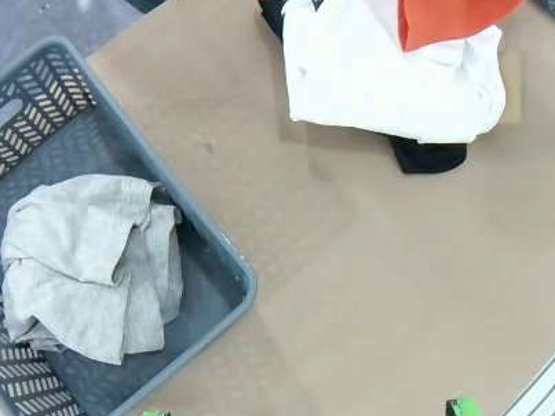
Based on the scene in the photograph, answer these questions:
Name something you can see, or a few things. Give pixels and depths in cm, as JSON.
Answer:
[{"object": "pale crumpled cloth", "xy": [90, 263], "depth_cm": 39.9}, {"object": "black bottoms", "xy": [428, 154], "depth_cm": 49.4}]

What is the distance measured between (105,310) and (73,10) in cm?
156.1

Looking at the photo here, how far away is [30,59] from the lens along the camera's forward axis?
404 millimetres

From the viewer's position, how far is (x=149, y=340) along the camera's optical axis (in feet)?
1.32

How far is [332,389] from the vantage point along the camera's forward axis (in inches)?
17.76

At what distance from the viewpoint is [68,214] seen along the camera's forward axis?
409mm

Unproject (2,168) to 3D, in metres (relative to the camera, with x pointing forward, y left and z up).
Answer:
(0.484, 0.298, 0.048)

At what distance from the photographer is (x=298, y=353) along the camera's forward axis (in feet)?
1.51

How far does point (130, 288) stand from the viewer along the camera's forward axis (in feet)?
1.34

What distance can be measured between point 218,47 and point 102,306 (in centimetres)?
31.2

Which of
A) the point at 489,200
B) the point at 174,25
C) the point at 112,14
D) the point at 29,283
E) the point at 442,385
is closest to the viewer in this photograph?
the point at 29,283

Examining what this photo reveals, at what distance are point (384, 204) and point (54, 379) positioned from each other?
37.3 cm

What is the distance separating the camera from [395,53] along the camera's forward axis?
1.411 ft

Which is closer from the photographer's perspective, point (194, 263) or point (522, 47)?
point (194, 263)

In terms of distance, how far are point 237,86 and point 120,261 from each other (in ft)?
0.76

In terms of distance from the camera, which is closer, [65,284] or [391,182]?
[65,284]

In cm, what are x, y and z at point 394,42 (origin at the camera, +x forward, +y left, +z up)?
(42.9, -10.4, 15.2)

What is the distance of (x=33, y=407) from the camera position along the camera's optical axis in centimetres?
36.2
